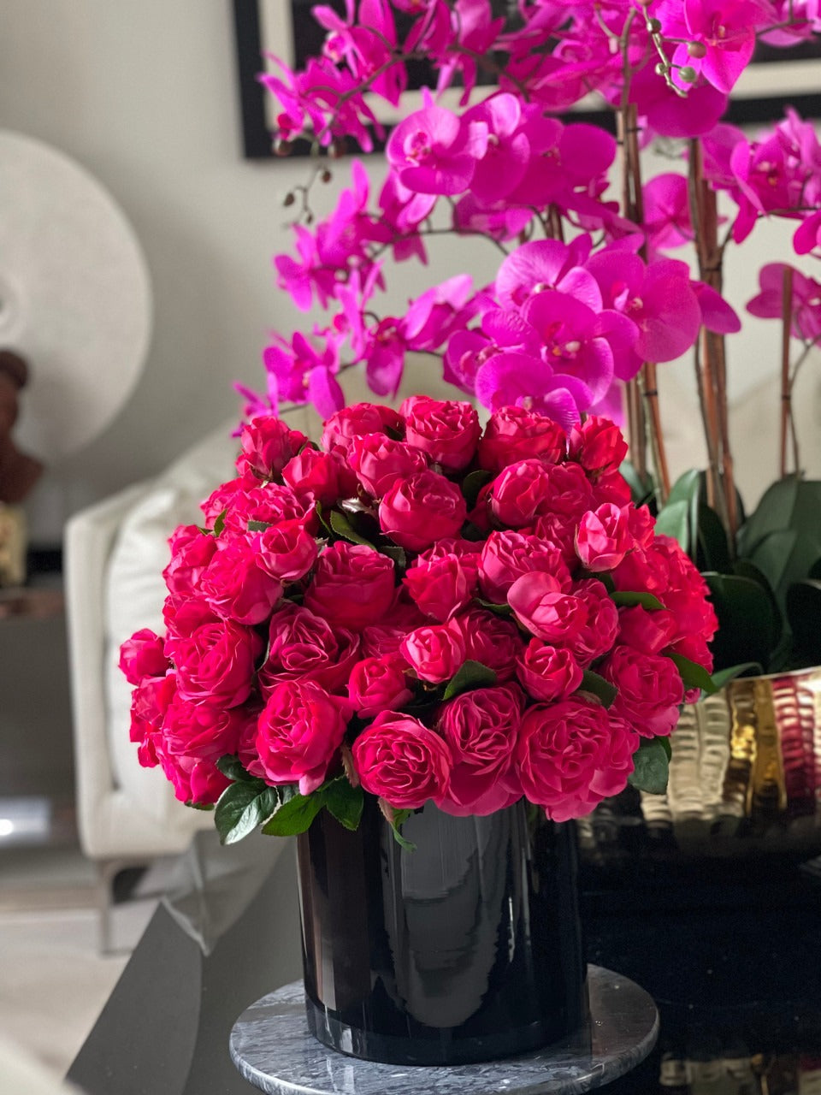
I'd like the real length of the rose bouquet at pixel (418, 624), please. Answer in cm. 37.3 centimeters
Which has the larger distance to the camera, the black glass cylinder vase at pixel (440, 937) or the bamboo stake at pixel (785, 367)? the bamboo stake
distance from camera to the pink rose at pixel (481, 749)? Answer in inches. 49.6 inches
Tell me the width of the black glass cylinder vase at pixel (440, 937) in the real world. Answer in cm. 18.2 centimeters
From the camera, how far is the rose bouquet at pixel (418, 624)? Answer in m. 1.314 meters
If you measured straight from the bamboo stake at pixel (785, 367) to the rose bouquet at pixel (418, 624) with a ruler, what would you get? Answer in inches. 23.4 inches
